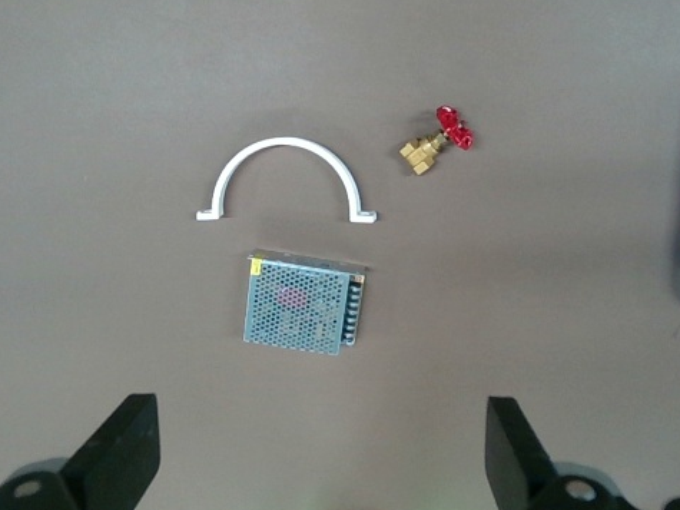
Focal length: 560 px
Taken left-right from the claw, the red-handled brass valve located at (x=420, y=152) is located 0.076 m right.
To center the white curved clamp located at (x=357, y=217) on the tool axis, the gripper moves 0.010 m right and 0.023 m up.
Along where the gripper points, the separation between its tips and the white curved clamp located at (x=357, y=217) is 0.446 m.
Looking through the wrist camera, the vertical separation between the gripper's forward line and the red-handled brass valve located at (x=420, y=152) is 0.092 m up.
